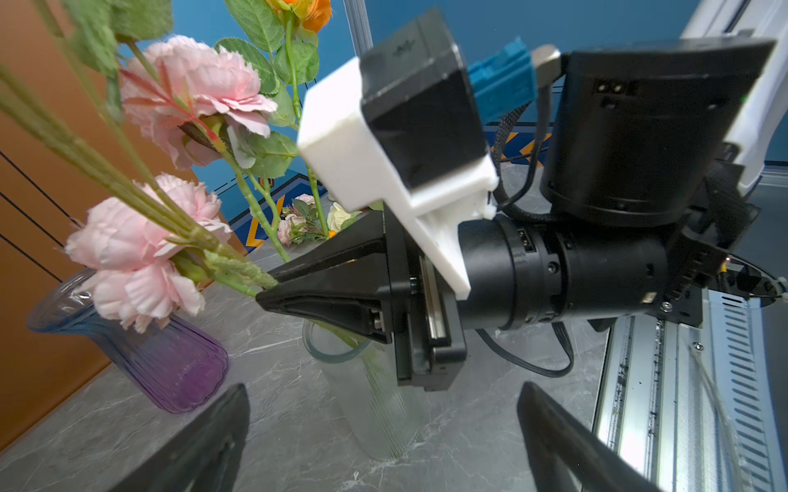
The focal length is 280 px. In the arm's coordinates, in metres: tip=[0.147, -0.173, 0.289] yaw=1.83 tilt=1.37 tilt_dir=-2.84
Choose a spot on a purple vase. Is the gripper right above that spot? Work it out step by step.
Purple vase: at (171, 366)
Spot straight below the gripper: below the image
Gap right in the image ≈ -0.343 m
Gap up in the image ≈ 0.161 m
Image right, in the arm's axes = (cos(yaw), sin(yaw)) = (cos(1.83), sin(1.83)) = (-0.256, 0.967)
Image up, in the arm's axes = (-sin(yaw), cos(yaw)) = (-0.967, -0.256)
Move = gap right * image right + gap up * image up = -0.343 * (-0.256, 0.967) + 0.161 * (-0.967, -0.256) = (-0.068, -0.373) m
Goal = tip + move = (0.147, -0.173) + (-0.068, -0.373) = (0.079, -0.546) m
Length of the move = sqrt((-0.068)^2 + (-0.373)^2) = 0.379 m
Lined up (within 0.02 m)? 0.379 >= 0.02, so no
